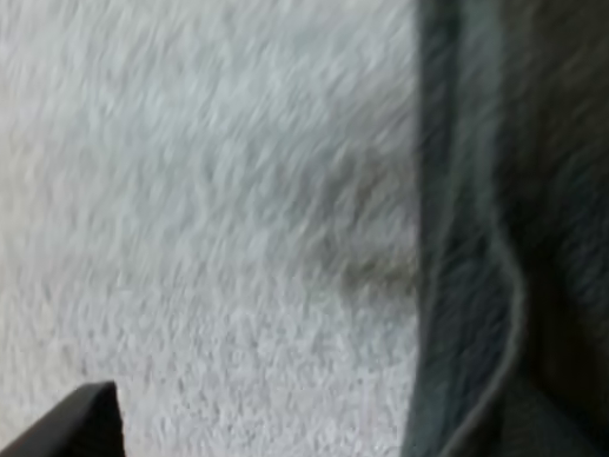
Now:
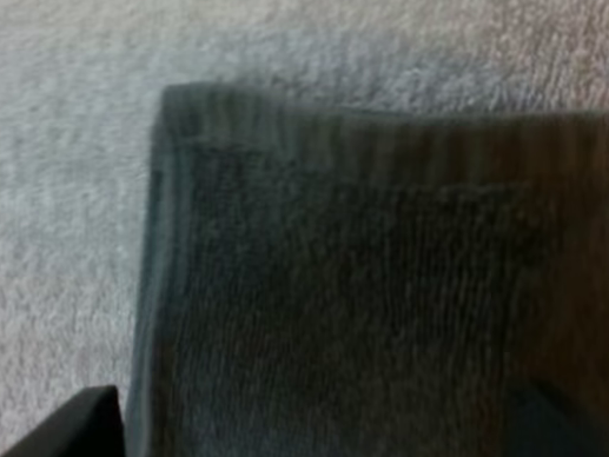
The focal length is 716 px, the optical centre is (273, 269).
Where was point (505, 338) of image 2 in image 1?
out of view
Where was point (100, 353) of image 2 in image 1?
[352, 299]
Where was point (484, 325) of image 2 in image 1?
out of view
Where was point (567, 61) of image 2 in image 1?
out of view
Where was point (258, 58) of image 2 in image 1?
out of view
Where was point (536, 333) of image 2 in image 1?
out of view
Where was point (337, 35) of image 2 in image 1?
out of view
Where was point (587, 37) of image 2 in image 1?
out of view
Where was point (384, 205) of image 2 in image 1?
out of view
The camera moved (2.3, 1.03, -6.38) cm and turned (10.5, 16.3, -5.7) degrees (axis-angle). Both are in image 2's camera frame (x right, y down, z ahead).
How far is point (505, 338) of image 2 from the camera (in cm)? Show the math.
Same point in image 1: out of view, so can't triangulate
Estimated depth ≈ 13.6 cm
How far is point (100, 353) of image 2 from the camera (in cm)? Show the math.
Same point in image 1: (352, 299)
Lens distortion: small
Corrected for the turn = (352, 299) rotated by (-10.5, -16.3, 5.7) degrees = (136, 432)
Parallax in y = 432 - 353 = 79 px
Pixels from centre = 432 - 269 = 163 px
Depth = (focal length · move down - pixels from centre · move ahead) / parallax = (716 · 1.03 - 163 · (-6.38)) / 79 = (737.48 - (-1039.94)) / 79 = 1777.42 / 79 = 22.5 cm
